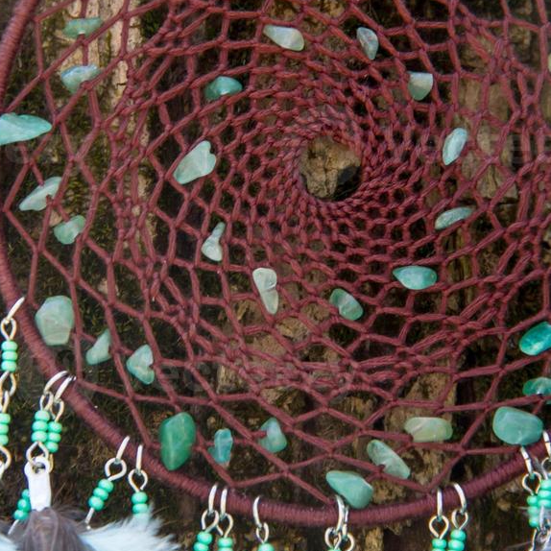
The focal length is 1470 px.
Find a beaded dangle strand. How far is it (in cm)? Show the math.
Position in the image: (43, 439)
Edges: (12, 531), (62, 370)
Size in the image = sqrt((62 - 12)^2 + (531 - 370)^2) = 169 px
Actual size: about 4.7 cm
Depth = focal length * actual size / size in the image = 1470 * 4.7 / 169 = 40.9 cm
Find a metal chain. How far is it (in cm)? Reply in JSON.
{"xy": [3, 397], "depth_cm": 41.6}
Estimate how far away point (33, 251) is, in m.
0.42
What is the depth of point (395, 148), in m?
0.42
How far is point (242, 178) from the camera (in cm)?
43.2
